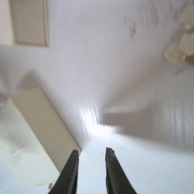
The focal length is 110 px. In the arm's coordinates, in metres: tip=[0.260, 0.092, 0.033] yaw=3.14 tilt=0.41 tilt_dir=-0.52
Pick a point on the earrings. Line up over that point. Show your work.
Earrings: pixel (190, 41)
Spot straight below the gripper: (97, 138)
Error right in the picture ~ 0.061 m
Error up in the picture ~ 0.086 m
Picture right, in the arm's axes = (cos(yaw), sin(yaw)) = (cos(3.14), sin(3.14)) = (-1.000, 0.002)
Picture up, in the arm's axes = (-sin(yaw), cos(yaw)) = (-0.002, -1.000)
Move = error right * picture right + error up * picture up = 0.061 * (-1.000, 0.002) + 0.086 * (-0.002, -1.000) = (-0.061, -0.086) m
New position = tip + move = (0.260, 0.092) + (-0.061, -0.086) = (0.199, 0.006) m
Distance to move = sqrt((-0.061)**2 + (-0.086)**2) = 0.105 m
Lined up already (within 0.02 m)? 0.105 >= 0.02, so no
